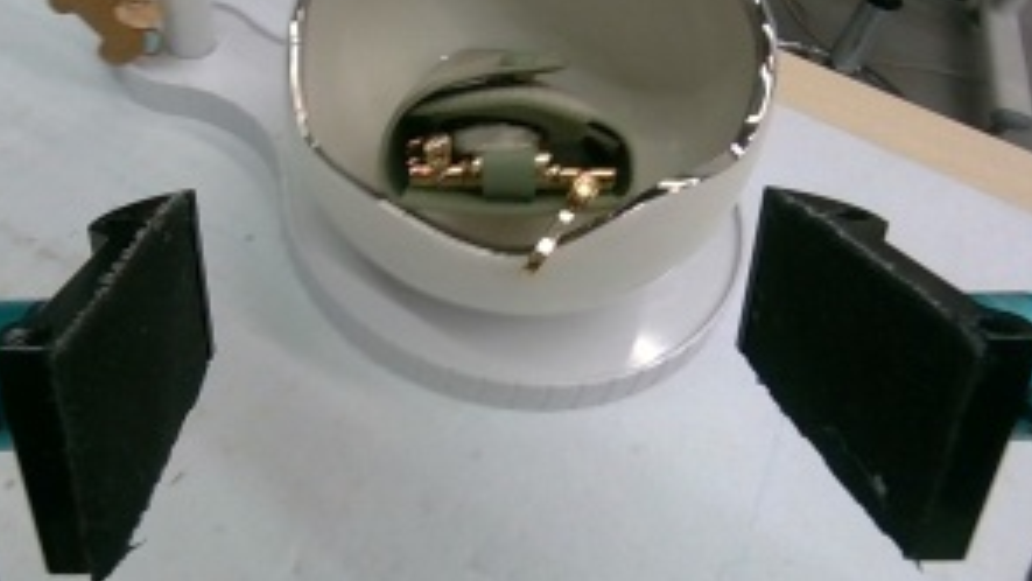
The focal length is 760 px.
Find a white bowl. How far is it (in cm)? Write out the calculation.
Pixel: (463, 260)
Edges: (288, 87), (774, 87)
Span in pixels = 774 − 288 = 486 px
Real span ≈ 12.1 cm
Depth = focal length × real span / span in pixels = 760 × 12.1 / 486 = 18.9 cm
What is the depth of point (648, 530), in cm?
21.6
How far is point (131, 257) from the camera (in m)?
0.087
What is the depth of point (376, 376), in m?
0.235
